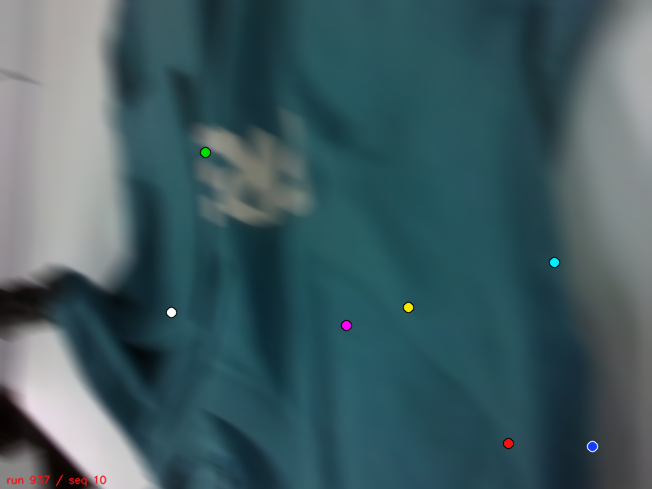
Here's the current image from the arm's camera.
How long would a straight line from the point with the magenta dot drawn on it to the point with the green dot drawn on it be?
Roughly 15.1 cm

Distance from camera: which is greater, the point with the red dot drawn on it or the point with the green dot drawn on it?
The point with the green dot drawn on it

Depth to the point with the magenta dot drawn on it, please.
Roughly 27.9 cm

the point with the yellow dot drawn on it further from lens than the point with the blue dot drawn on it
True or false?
True

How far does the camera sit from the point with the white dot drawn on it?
Roughly 41.8 cm

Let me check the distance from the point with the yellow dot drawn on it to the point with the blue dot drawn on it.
Roughly 8.3 cm

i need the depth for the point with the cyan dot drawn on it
Roughly 20.3 cm

